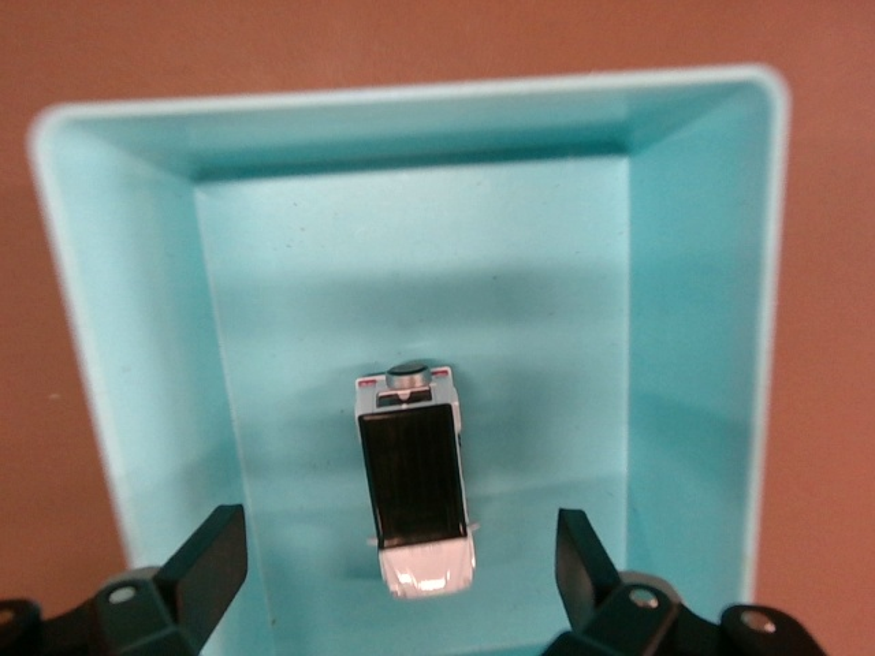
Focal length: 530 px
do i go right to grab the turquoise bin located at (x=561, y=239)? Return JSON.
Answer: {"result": true}
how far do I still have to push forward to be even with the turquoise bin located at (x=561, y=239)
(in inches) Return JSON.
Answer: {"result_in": 4.8}
